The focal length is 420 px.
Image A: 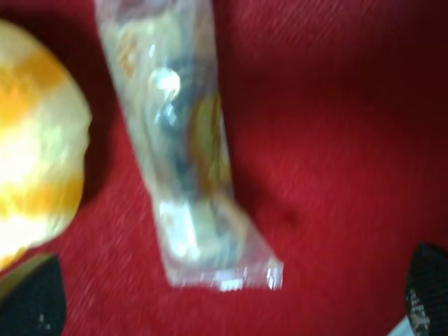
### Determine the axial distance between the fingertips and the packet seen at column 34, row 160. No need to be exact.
0.04 meters

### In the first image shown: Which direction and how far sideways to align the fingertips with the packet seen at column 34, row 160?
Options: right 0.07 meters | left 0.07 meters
left 0.07 meters

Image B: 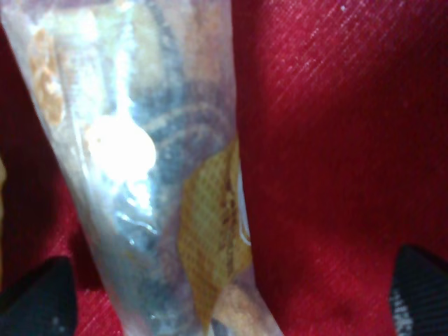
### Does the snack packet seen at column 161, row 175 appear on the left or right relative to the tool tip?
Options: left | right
left

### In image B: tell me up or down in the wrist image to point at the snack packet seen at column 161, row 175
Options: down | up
up

